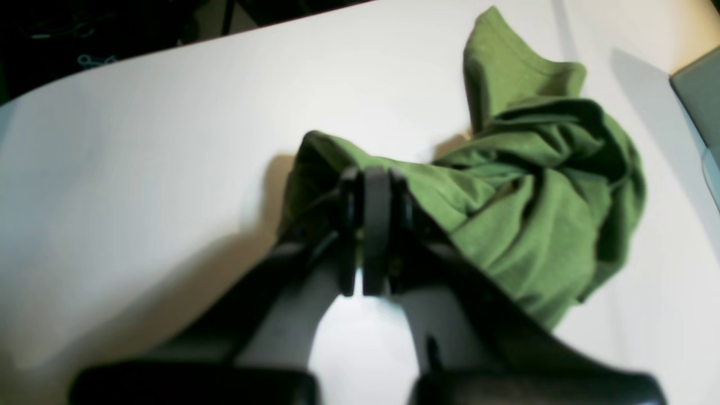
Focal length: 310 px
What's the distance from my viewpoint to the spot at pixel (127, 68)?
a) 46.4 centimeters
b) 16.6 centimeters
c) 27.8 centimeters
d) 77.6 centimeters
b
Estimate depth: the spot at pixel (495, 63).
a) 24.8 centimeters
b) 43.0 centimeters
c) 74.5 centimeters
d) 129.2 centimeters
a
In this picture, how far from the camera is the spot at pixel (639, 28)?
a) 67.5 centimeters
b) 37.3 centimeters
b
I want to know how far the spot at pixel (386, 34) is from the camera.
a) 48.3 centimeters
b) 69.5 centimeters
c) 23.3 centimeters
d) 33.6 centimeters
c
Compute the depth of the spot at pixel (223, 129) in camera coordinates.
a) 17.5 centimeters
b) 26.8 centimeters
a
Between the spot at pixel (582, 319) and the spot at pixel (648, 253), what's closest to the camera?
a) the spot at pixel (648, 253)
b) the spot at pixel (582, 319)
b
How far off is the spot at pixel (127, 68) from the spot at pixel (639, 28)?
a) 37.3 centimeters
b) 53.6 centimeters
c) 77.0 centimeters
b
